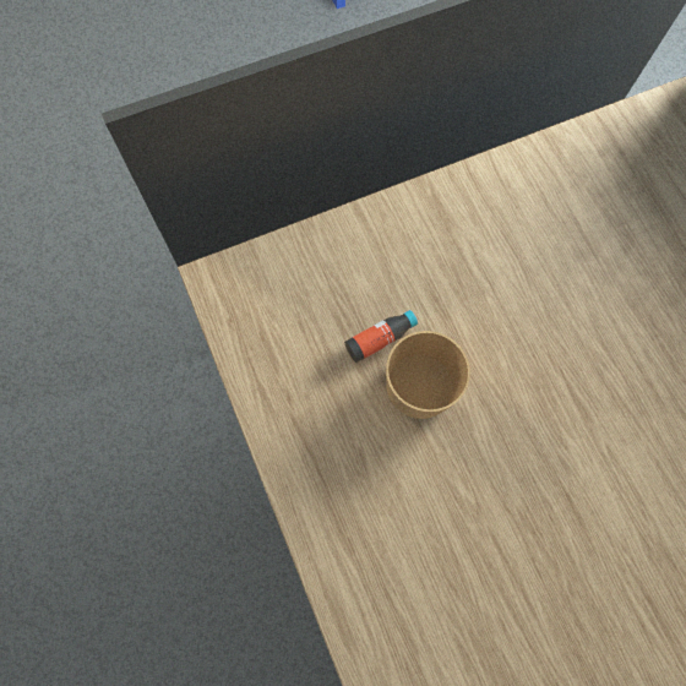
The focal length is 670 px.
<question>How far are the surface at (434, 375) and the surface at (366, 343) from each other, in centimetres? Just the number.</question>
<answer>13.5</answer>
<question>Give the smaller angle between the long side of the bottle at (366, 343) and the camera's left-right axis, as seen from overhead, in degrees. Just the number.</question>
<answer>30</answer>
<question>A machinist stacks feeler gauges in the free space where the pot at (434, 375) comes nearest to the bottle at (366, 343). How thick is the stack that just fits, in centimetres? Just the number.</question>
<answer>2.4</answer>
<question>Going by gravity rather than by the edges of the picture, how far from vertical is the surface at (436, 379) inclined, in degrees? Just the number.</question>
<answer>90</answer>
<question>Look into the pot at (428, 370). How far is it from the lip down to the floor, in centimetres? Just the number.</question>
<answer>9.3</answer>
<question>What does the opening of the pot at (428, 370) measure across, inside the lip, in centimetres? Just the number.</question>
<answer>12.9</answer>
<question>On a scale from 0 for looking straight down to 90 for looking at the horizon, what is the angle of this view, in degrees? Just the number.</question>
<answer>18</answer>
